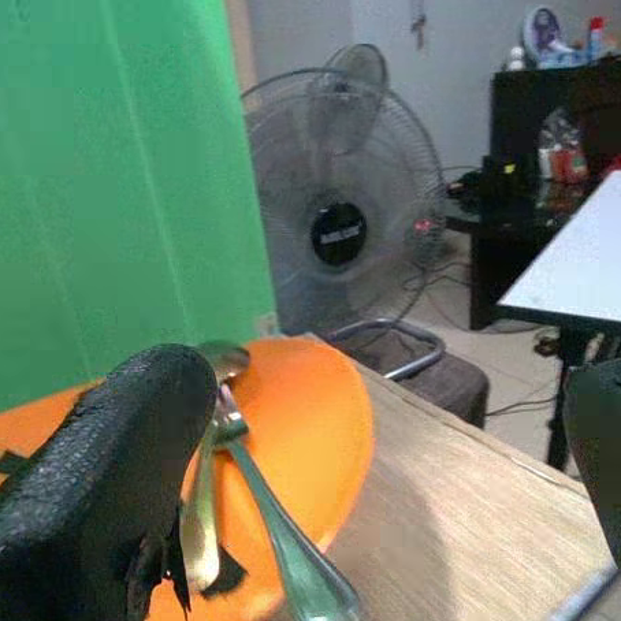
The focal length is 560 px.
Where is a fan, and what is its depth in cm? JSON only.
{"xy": [344, 156], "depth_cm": 77.8}
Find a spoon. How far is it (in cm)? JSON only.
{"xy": [229, 359], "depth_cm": 33.6}
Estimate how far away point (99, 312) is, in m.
0.406
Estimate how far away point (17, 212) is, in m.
0.358
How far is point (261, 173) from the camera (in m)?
0.725
